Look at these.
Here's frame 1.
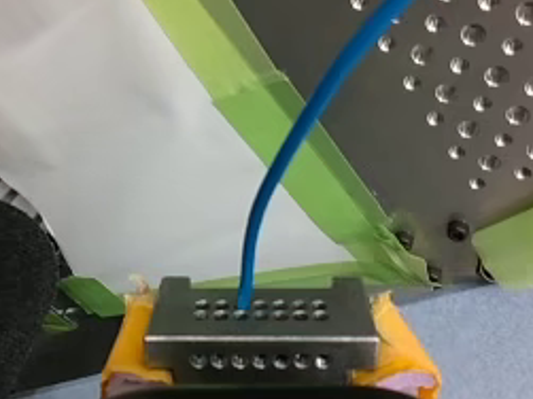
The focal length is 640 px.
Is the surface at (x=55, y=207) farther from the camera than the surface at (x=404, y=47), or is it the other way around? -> The surface at (x=55, y=207) is farther.
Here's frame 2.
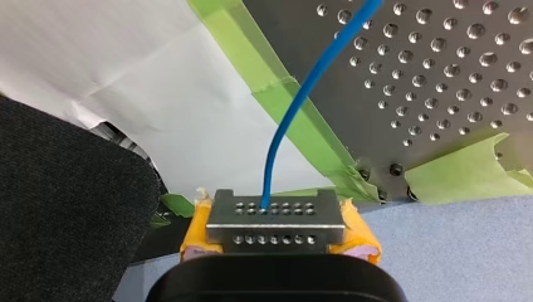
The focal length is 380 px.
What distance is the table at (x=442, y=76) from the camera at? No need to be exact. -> The camera is 9 inches from the table at (x=442, y=76).
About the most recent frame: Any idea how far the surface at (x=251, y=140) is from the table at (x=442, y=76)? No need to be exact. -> Somewhere around 7 inches.
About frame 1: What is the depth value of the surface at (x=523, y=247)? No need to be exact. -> I'd estimate 12 inches.
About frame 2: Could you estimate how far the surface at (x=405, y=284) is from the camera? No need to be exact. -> I'd say 16 inches.
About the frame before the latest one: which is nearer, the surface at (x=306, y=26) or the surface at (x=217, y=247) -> Pretty sure it's the surface at (x=306, y=26).
